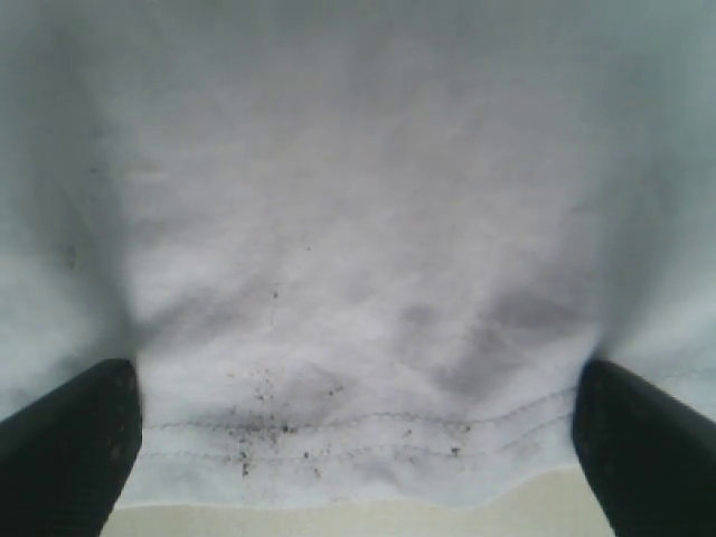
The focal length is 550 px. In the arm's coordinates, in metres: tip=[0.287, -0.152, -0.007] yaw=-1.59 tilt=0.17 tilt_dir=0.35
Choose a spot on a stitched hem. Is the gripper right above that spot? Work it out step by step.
Stitched hem: pixel (370, 465)
Going straight down, the gripper lands at: (363, 401)
Offset right in the picture ≈ 0.002 m
Offset up in the picture ≈ -0.014 m
Picture right, in the arm's axes = (cos(yaw), sin(yaw)) = (cos(-1.59), sin(-1.59)) = (-0.019, -1.000)
Picture up, in the arm's axes = (-sin(yaw), cos(yaw)) = (1.000, -0.019)
Move = offset right × picture right + offset up × picture up = 0.002 × (-0.019, -1.000) + (-0.014) × (1.000, -0.019) = (-0.014, -0.002) m
Goal = tip + move = (0.287, -0.152) + (-0.014, -0.002) = (0.273, -0.154) m
Length of the move = √((-0.014)² + (-0.002)²) = 0.014 m
Lined up (within 0.02 m)? 0.014 < 0.02, so yes
